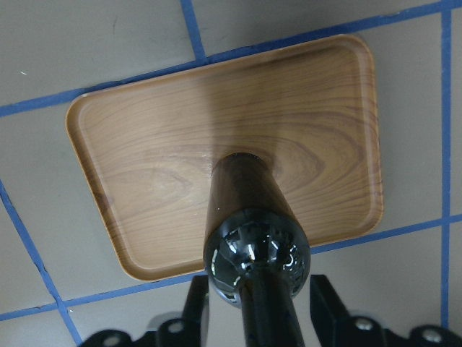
What distance lies between the tray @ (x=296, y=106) and the tips of the gripper in inches? -> 9 inches
